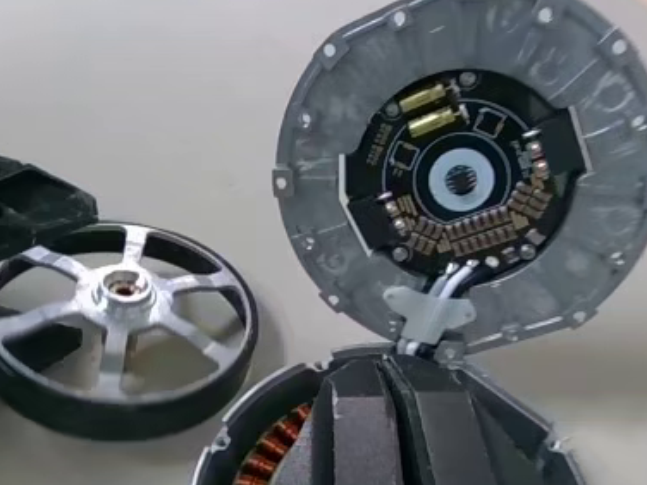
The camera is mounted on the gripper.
Q: How far apart, point to point, are point x=389, y=12 and the grey round lid at x=470, y=184 in inches? A rough figure will do. Leave out the unit.
A: 2
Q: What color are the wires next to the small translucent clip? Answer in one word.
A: White
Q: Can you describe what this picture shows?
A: A disassembled electric motor lies on a pale surface, with a spoked wheel-like part on the left, a round grey cover holding a circuit board at the upper right, and a housing with copper coils below, partly hidden by dark gripper fingers.
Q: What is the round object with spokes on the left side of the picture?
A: A spoked motor rotor
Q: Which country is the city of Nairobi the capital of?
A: Nairobi is the capital of Kenya.
